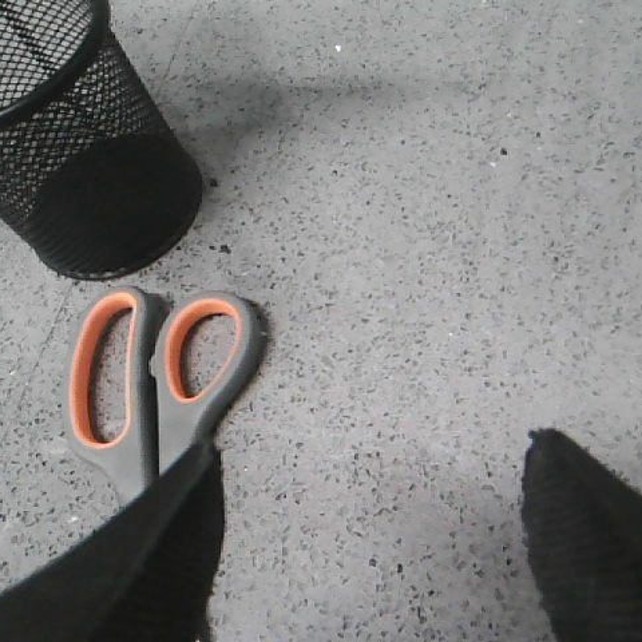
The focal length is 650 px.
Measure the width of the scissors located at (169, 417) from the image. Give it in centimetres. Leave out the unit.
8.0
